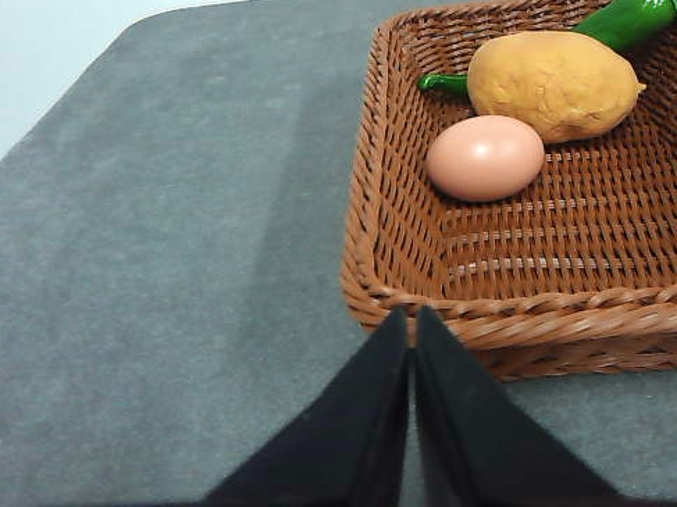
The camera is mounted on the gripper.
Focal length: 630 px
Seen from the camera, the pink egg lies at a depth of 30.7 cm.
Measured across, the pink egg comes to 5.9 cm.
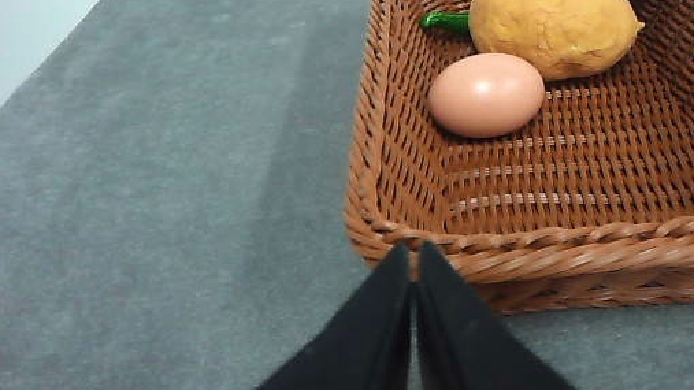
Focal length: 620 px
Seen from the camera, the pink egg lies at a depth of 30.7 cm.
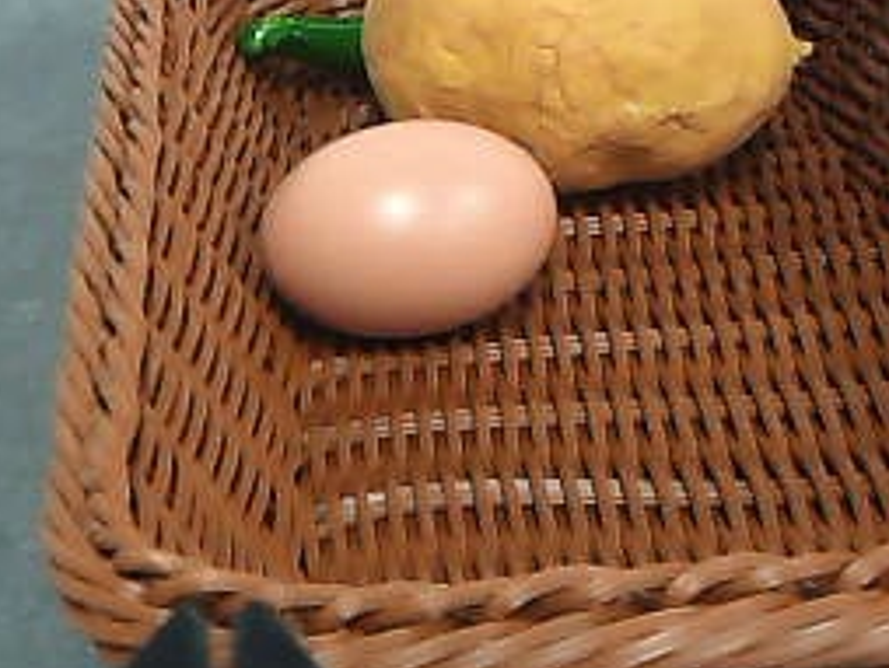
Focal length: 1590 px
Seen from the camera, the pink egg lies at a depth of 30.7 cm.
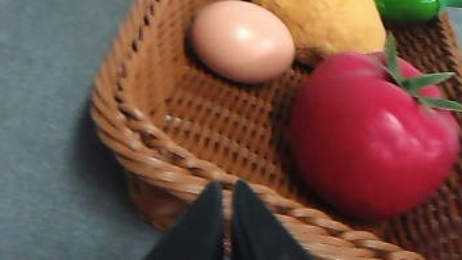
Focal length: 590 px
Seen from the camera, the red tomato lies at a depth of 25.6 cm.
